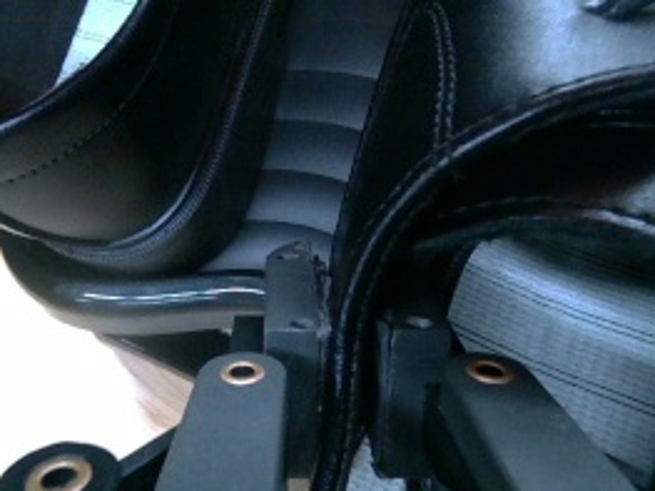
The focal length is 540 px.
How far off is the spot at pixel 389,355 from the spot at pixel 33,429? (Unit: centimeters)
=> About 25.6 centimeters.
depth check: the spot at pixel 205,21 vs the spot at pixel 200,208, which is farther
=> The spot at pixel 200,208.
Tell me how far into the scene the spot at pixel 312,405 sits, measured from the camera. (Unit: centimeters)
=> About 8.1 centimeters.
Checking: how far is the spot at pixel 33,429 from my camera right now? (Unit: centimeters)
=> About 26.4 centimeters.
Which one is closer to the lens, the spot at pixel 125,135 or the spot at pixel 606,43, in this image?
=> The spot at pixel 606,43.
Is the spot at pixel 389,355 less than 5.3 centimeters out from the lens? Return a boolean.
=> False
